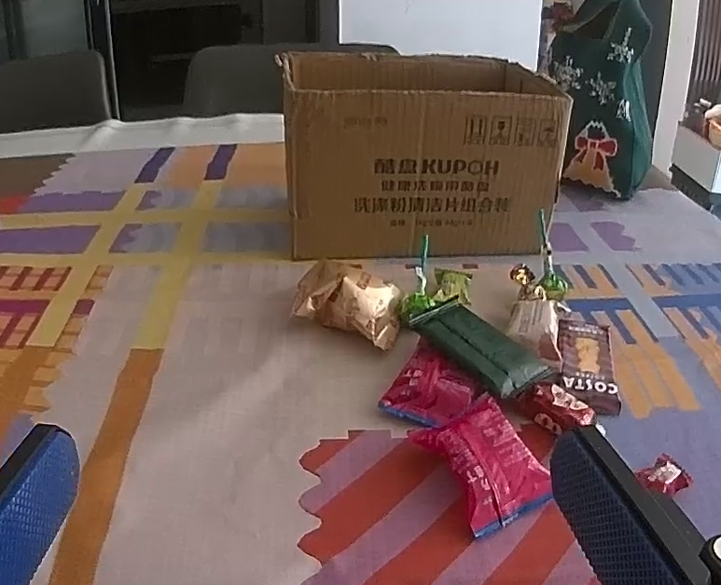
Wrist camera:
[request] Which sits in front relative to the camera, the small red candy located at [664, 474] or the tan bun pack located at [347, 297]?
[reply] Between the small red candy located at [664, 474] and the tan bun pack located at [347, 297], the lens is nearest to the small red candy.
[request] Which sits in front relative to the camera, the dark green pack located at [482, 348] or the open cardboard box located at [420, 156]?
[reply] Between the dark green pack located at [482, 348] and the open cardboard box located at [420, 156], the lens is nearest to the dark green pack.
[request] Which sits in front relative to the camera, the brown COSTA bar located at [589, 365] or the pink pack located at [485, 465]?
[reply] Between the brown COSTA bar located at [589, 365] and the pink pack located at [485, 465], the lens is nearest to the pink pack.
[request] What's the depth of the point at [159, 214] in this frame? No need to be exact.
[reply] The estimated depth of the point at [159, 214] from the camera is 55cm.
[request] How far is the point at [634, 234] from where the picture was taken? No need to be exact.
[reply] The camera is separated from the point at [634, 234] by 55cm.
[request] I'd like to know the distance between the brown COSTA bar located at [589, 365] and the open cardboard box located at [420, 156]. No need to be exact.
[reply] The Euclidean distance from the brown COSTA bar located at [589, 365] to the open cardboard box located at [420, 156] measures 20cm.
